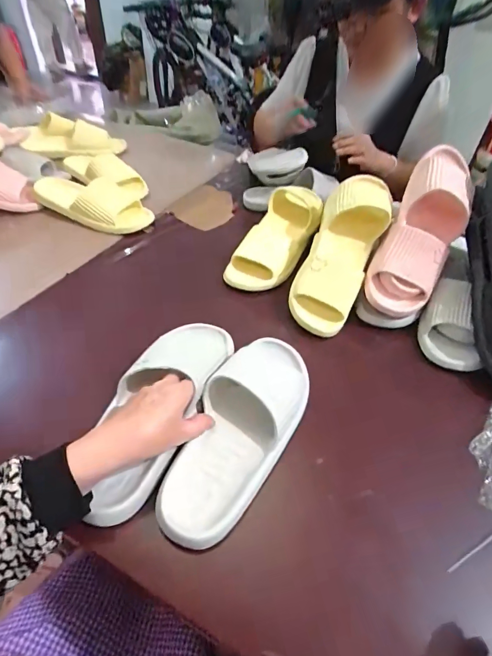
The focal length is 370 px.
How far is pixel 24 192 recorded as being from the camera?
0.82 meters

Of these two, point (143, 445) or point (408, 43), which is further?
point (408, 43)

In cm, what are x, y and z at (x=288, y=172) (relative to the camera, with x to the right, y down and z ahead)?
(10.2, -37.6, 89.1)

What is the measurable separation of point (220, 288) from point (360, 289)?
0.814ft

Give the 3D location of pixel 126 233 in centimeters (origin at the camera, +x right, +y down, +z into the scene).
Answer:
(-25.1, -19.9, 77.3)

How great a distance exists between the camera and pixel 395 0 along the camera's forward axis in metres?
0.77

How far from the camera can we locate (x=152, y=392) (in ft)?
1.29

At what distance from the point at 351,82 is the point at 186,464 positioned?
1001mm

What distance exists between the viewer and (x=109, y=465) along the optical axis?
1.170ft

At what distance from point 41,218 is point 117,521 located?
26.42 inches

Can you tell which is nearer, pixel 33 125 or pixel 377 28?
pixel 377 28

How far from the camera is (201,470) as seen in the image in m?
0.41

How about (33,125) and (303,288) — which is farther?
(33,125)

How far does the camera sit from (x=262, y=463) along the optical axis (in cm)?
40.9

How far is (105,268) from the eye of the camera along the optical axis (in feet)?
2.39

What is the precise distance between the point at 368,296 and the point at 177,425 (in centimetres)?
38.0

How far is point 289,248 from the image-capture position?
0.69 metres

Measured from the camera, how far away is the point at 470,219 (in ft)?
1.97

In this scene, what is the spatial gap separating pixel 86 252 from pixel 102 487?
544mm

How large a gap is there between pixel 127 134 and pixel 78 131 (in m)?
0.28

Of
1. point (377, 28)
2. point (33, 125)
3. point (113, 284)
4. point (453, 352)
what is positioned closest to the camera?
point (453, 352)

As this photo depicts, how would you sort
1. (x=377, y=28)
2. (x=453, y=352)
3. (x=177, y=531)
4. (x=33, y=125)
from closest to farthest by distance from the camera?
(x=177, y=531)
(x=453, y=352)
(x=377, y=28)
(x=33, y=125)

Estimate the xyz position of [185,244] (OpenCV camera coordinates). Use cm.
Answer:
(-12.4, -17.1, 75.7)
